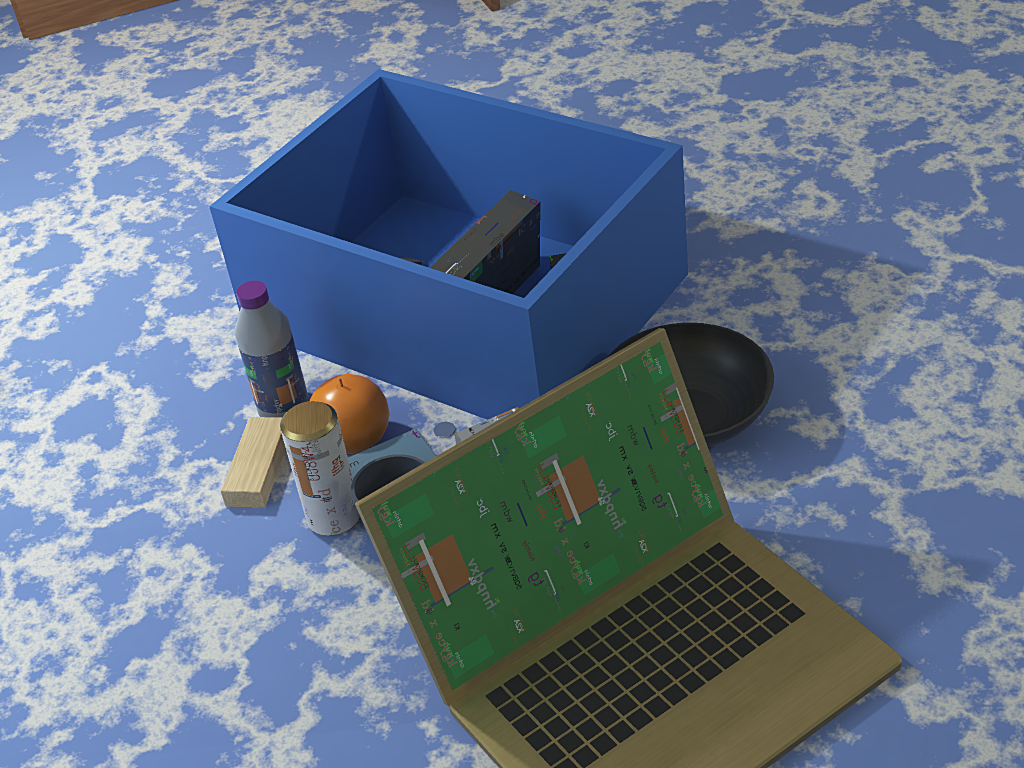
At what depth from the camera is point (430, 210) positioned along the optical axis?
1.890 metres

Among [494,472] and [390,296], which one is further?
[390,296]

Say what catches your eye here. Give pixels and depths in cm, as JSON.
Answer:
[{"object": "laptop", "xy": [611, 588], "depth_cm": 139.2}, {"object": "coin", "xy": [444, 429], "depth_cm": 159.8}]

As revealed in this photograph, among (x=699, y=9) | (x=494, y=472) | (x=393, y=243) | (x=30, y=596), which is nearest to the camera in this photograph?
(x=494, y=472)

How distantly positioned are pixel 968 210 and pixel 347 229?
71.4 cm

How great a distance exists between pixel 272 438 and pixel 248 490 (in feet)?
0.242

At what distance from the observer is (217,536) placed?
1.522 m

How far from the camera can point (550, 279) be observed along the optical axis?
1.490 m

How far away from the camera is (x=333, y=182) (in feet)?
5.888

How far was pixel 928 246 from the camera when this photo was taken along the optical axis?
173.8cm

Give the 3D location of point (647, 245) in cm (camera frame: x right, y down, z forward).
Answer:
(14.1, -14.5, 163.7)

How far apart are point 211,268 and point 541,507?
0.679 m

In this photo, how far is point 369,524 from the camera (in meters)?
1.272

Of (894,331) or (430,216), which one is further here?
(430,216)

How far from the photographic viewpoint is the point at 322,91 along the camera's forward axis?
7.004 ft

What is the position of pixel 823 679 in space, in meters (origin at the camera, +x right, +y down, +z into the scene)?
(0.259, 0.246, 1.303)

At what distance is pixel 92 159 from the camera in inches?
81.42

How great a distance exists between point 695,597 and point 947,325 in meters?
0.460
